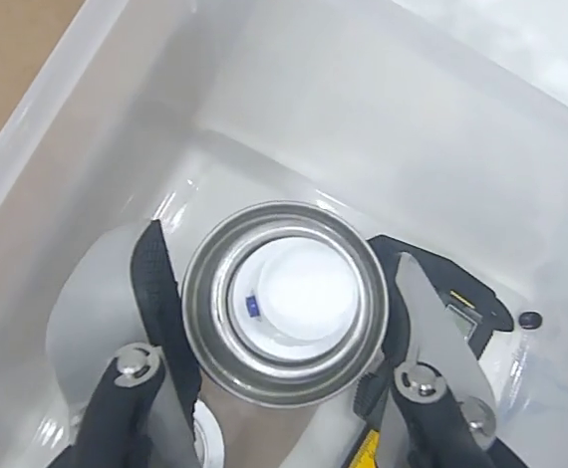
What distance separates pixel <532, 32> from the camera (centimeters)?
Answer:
Approximately 23.8 centimeters
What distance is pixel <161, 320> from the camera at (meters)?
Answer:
Approximately 0.095 meters
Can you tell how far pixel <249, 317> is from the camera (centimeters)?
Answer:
Approximately 9.7 centimeters
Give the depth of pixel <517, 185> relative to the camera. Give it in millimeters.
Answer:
Approximately 148 millimeters
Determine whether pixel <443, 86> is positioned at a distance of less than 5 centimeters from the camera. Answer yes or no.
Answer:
No
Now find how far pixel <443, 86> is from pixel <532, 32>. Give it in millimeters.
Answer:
Approximately 155 millimeters
